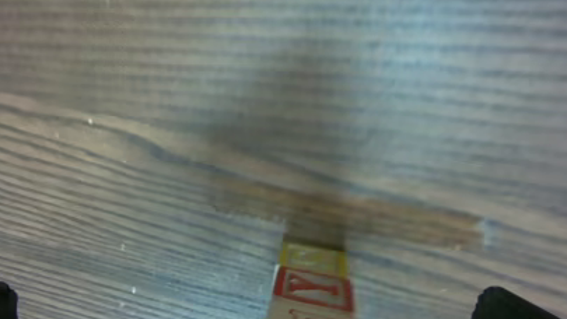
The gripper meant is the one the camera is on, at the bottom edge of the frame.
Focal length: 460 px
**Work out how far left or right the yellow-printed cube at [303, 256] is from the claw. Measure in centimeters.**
Lining my fingers up with the yellow-printed cube at [303, 256] takes a sideways move of 2.0 cm to the right.

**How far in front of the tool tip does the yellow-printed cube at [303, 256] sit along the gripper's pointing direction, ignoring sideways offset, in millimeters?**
Projected onto the approach axis, the distance from the fingertips to the yellow-printed cube at [303, 256] comes to 90 mm.

